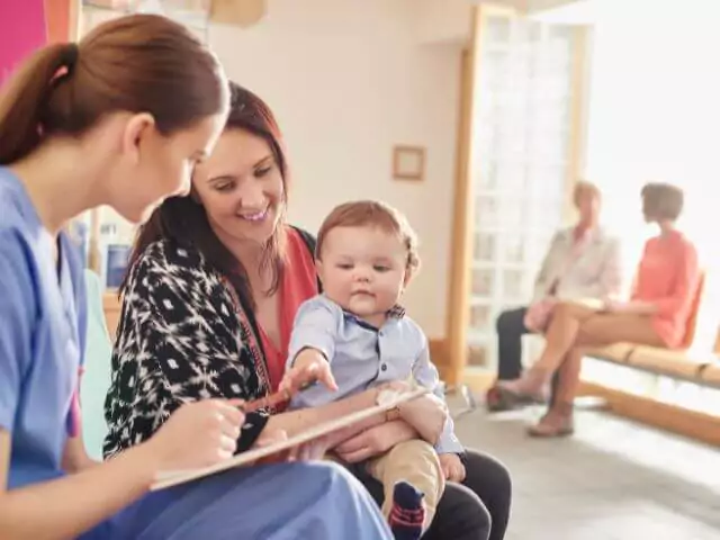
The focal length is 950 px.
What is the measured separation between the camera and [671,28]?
5324 mm

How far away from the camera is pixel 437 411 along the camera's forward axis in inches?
56.0

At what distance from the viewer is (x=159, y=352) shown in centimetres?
120

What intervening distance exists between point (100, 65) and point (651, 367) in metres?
3.85

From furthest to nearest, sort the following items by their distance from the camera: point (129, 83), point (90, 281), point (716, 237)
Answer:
point (716, 237) > point (90, 281) > point (129, 83)

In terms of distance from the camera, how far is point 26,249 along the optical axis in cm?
89

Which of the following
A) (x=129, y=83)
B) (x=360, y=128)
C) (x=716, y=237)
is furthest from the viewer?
(x=360, y=128)

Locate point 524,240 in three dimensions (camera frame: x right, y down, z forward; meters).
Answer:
(0.93, -0.17, 5.36)

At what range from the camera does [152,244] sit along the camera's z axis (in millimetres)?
1321

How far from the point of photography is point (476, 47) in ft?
16.9

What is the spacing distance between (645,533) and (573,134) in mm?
2832

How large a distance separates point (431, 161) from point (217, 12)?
163 centimetres

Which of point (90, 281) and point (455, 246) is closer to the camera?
point (90, 281)

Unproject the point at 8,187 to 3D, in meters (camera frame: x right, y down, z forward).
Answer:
(-0.34, -0.08, 0.91)

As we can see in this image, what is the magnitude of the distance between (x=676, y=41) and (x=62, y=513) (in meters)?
5.11

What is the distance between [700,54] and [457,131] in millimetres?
1523

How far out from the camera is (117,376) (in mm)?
1251

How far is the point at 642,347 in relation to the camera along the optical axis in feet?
14.8

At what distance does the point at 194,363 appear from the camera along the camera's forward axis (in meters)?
1.21

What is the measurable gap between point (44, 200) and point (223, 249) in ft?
1.52

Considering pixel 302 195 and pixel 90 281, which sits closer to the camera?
pixel 90 281

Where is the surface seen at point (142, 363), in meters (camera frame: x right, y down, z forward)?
(-0.28, 0.12, 1.21)

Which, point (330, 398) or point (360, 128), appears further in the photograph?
point (360, 128)
